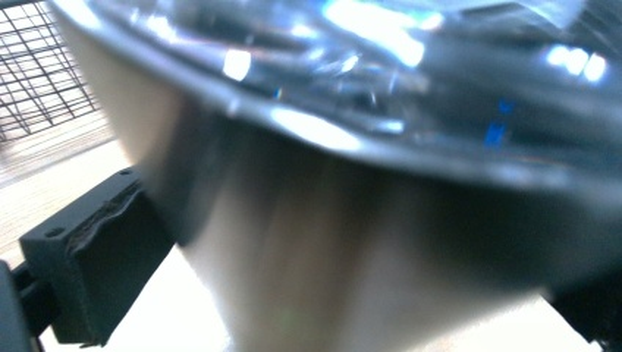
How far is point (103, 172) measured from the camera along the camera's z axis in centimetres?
21.4

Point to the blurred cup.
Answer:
(345, 182)

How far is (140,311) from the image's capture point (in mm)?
167
